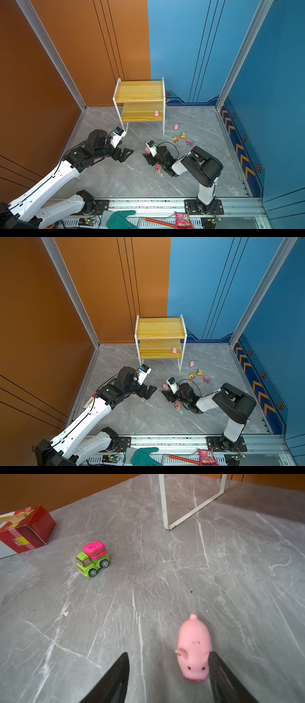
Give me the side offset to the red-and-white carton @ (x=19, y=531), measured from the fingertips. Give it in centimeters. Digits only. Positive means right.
-28.9
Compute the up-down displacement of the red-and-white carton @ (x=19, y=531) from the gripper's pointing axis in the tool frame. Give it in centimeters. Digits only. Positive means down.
-6.1
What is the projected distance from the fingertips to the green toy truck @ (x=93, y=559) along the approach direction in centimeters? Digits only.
13.3
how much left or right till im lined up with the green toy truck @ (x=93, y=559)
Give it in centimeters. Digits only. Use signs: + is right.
-11.4
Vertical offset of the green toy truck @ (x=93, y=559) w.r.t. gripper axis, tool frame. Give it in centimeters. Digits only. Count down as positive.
-3.1
